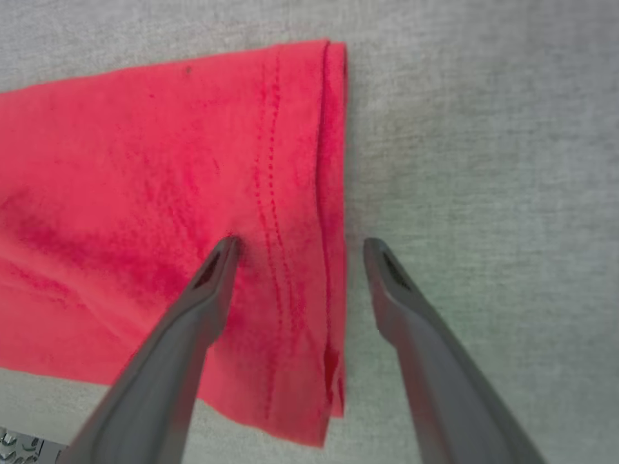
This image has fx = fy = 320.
Need depth of the surface at (489, 170) from the camera. In mm, please. Answer in JSON. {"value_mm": 96}
Say the depth of the hem at (329, 193). In mm, please. Answer in JSON. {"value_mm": 103}
How far is the surface at (452, 290) away from the hem at (329, 193)? In mm, please. Answer in JSON. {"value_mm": 52}
Next, the distance between the surface at (166, 399) and the surface at (489, 170). In mm, please. Answer in JSON. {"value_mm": 104}
Is the surface at (17, 88) at a shallower depth than the surface at (166, 399)? Answer in JSON. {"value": false}
What's the distance from my viewpoint to the surface at (122, 153)? In mm, please. Answer in JSON. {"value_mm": 114}
Give the 3D distance separating the surface at (122, 153) and the surface at (17, 88). In mm, please. Answer in JSON. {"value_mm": 60}
